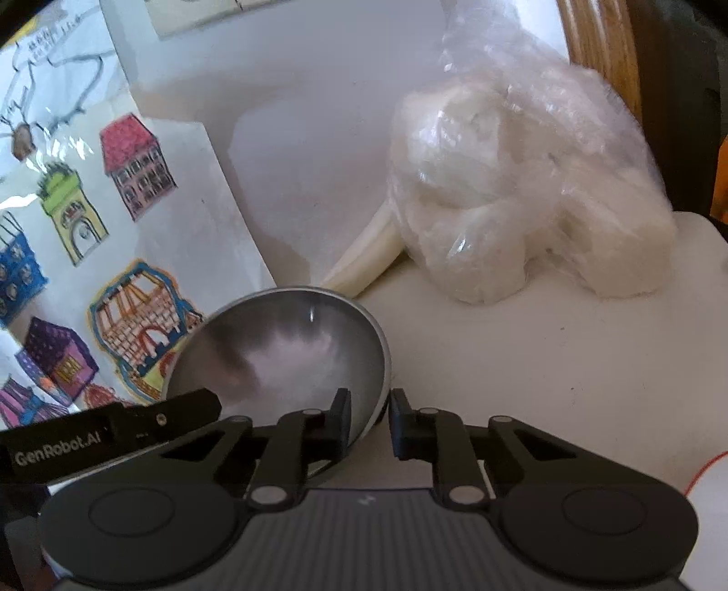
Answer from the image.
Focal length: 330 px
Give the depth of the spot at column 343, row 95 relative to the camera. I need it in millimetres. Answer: 204 mm from the camera.
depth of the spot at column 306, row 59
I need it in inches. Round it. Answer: Approximately 7 in.
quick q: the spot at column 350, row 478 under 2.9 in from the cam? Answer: no
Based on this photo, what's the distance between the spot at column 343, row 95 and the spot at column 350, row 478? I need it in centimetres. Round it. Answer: Estimated: 25 cm.
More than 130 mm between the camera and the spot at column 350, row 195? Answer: yes
